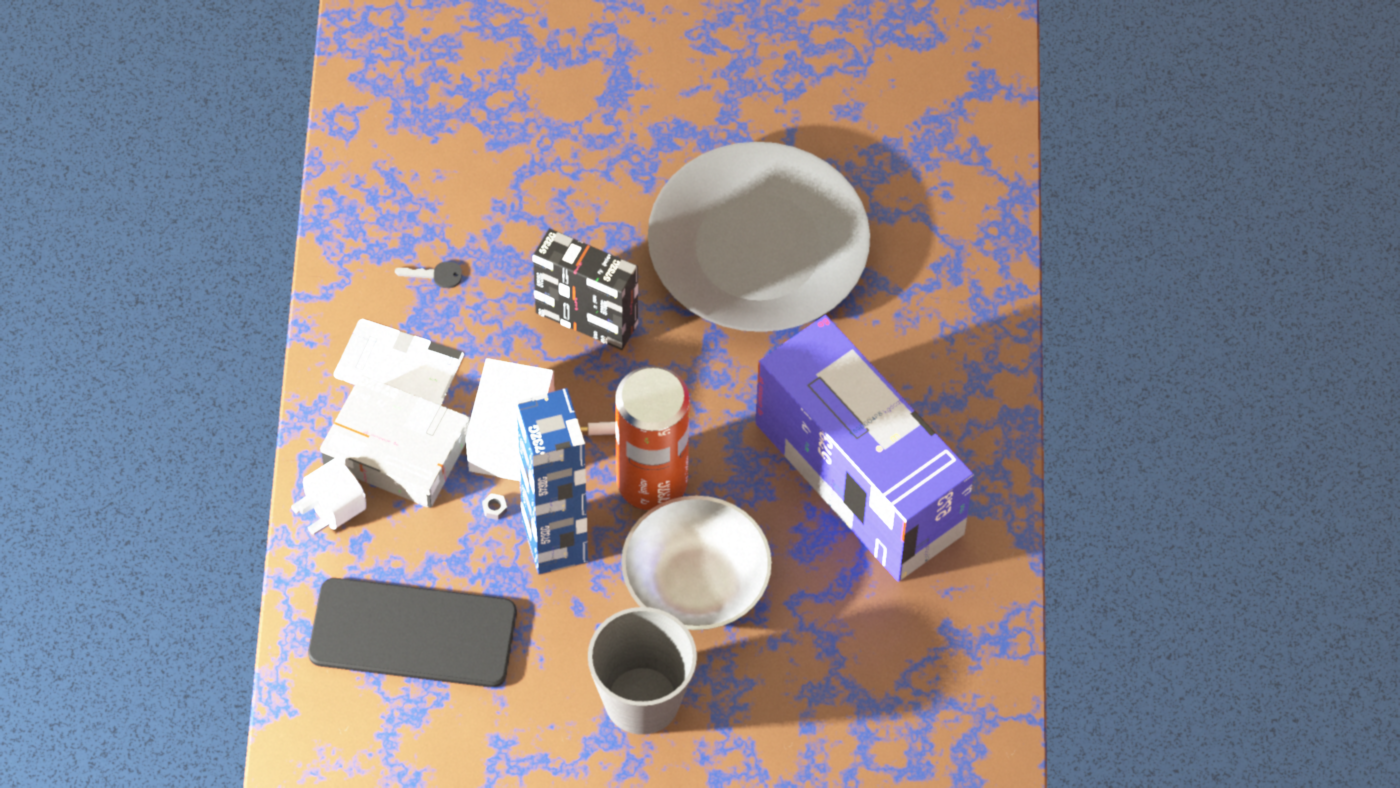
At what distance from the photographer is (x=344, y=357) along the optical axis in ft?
9.895

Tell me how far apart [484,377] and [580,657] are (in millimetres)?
224

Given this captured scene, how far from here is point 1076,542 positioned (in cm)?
387.9

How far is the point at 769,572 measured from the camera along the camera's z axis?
289.8 centimetres

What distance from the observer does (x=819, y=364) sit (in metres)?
2.907

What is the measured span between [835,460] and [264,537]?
111.3cm

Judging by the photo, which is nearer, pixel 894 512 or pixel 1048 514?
pixel 894 512

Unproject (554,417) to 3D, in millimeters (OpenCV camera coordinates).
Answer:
(-102, 16, 2780)

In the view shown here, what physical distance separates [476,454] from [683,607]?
19.3 cm

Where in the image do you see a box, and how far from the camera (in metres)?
(396, 440), 2.950 metres

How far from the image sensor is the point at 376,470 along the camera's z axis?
115.69 inches

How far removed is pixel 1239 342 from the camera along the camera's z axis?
399.1 cm

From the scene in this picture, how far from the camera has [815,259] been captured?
306.0 centimetres

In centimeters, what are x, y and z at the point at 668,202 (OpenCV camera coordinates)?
(-2.4, -14.8, 306.7)

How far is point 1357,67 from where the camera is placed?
4155 millimetres

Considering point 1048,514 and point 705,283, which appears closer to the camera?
point 705,283

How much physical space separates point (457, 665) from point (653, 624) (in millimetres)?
152

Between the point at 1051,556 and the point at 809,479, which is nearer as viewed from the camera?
the point at 809,479

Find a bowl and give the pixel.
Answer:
[697, 561]
